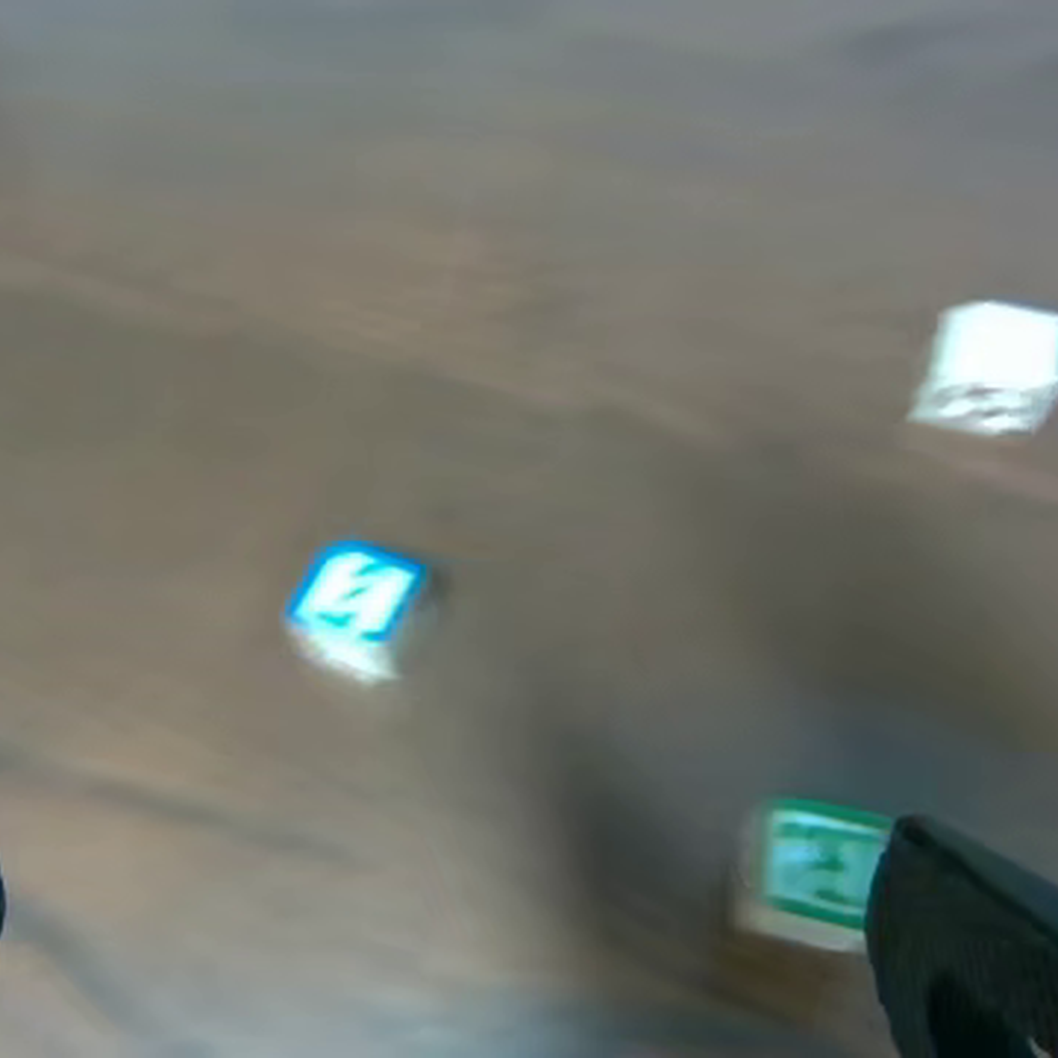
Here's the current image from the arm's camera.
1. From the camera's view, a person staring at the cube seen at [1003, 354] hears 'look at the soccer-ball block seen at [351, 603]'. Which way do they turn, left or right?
left
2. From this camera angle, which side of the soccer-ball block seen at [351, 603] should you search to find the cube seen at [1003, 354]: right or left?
right
